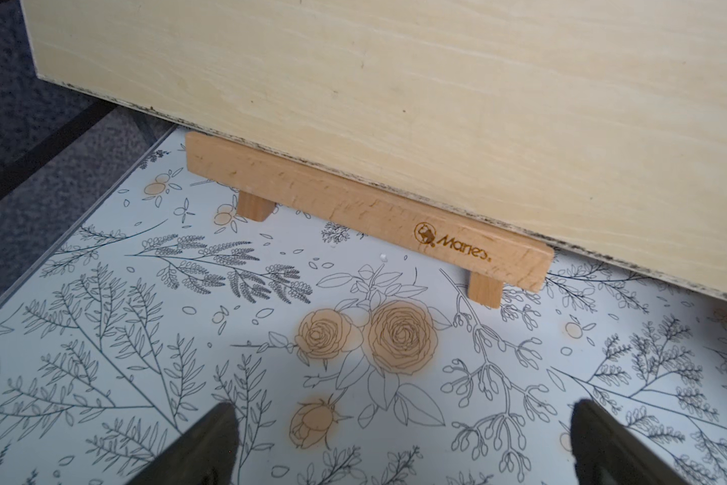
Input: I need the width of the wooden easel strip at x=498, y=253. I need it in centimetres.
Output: 2.2
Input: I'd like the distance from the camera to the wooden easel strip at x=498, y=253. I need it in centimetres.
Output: 15.4
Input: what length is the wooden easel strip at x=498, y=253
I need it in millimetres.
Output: 189
